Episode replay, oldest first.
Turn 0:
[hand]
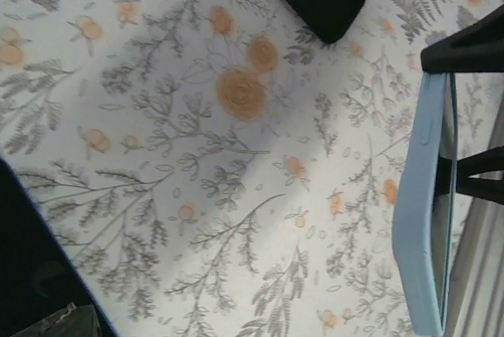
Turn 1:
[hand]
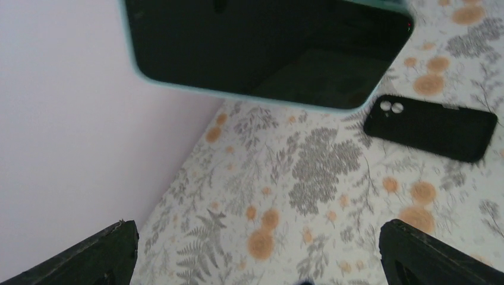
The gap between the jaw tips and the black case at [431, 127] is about 37 cm.
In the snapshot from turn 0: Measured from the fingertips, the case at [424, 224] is 7 cm away.
